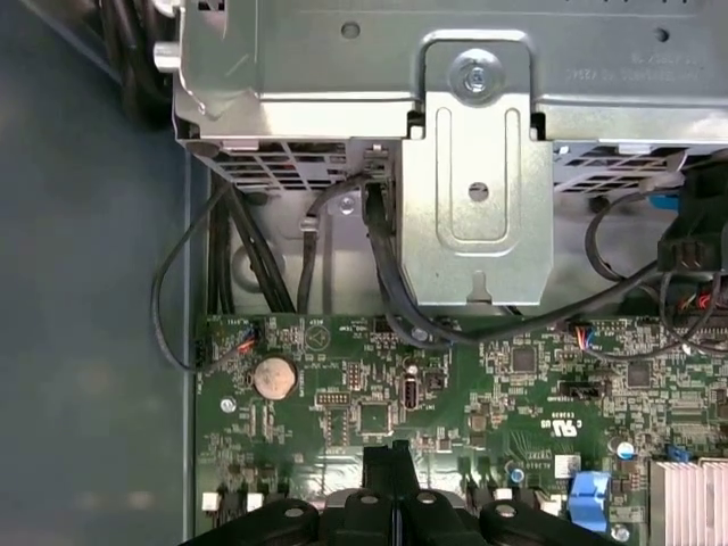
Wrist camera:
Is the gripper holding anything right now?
No, the black gripper's fingers look closed with nothing visible held between them.

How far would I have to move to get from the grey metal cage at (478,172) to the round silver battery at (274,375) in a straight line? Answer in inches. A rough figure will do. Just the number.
5

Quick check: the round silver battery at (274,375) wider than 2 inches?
no

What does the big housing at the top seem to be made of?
It seems to be made of silvery sheet metal.

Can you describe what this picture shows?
It shows the inside of a computer-like device, with a green circuit board, a metal housing and dark cables, and a black gripper at the bottom edge.

